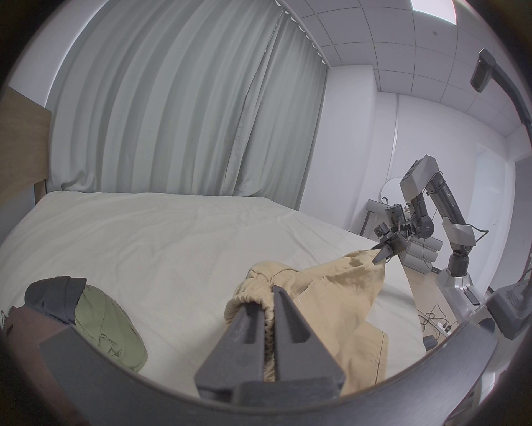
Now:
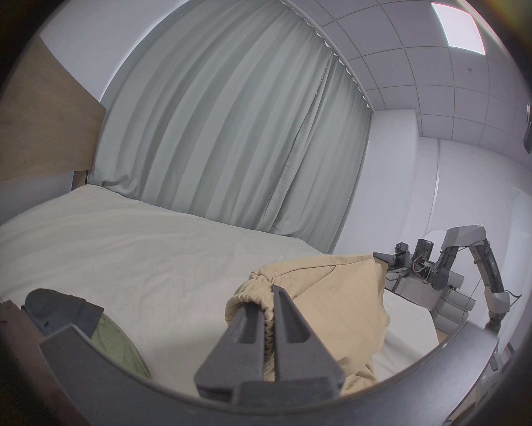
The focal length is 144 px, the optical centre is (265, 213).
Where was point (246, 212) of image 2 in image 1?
[206, 179]
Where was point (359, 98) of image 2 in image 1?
[313, 54]
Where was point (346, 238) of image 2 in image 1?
[310, 191]
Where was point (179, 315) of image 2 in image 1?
[150, 270]
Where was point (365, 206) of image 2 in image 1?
[325, 159]
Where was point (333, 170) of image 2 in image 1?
[289, 127]
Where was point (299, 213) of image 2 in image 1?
[260, 172]
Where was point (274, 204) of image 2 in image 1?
[232, 167]
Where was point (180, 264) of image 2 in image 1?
[147, 233]
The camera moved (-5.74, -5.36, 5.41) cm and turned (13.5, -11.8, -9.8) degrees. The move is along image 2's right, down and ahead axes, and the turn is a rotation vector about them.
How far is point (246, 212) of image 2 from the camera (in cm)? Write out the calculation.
In image 1: (206, 179)
Lens distortion: small
Without the rotation = (206, 179) rotated by (-13.5, 11.8, 9.8) degrees = (243, 208)
Disparity in y = 208 - 212 = -4 px, too small to triangulate
Estimated depth ≈ 124.7 cm
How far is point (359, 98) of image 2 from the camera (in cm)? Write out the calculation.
In image 1: (313, 54)
Lens distortion: too large to triangulate
Estimated depth ≈ 161.3 cm
